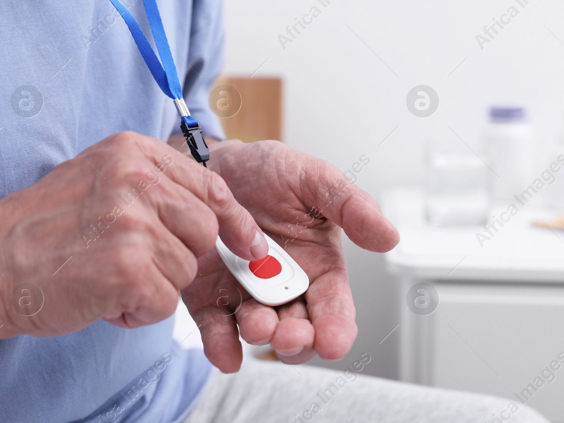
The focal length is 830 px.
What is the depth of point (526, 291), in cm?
69.9
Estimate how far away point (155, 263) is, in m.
0.366
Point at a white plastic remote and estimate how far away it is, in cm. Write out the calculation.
Pixel: (267, 274)
Edge pixels: (217, 252), (306, 290)
Size in pixels = √((306 − 217)² + (290 − 252)²) = 97 px
Real size ≈ 5.3 cm
Distance from the camera = focal length × real size / size in pixels = 830 × 5.3 / 97 = 45.4 cm
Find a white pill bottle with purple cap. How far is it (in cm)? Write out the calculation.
Pixel: (508, 152)
Edge pixels: (508, 105), (508, 202)
Size in pixels = 202 − 105 = 97 px
Real size ≈ 9.9 cm
Distance from the camera = focal length × real size / size in pixels = 830 × 9.9 / 97 = 84.7 cm
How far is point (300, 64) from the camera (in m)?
0.908
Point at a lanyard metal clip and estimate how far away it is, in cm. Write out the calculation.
Pixel: (192, 133)
Edge pixels: (177, 98), (205, 164)
Size in pixels = √((205 − 177)² + (164 − 98)²) = 72 px
Real size ≈ 4.0 cm
Distance from the camera = focal length × real size / size in pixels = 830 × 4.0 / 72 = 46.1 cm
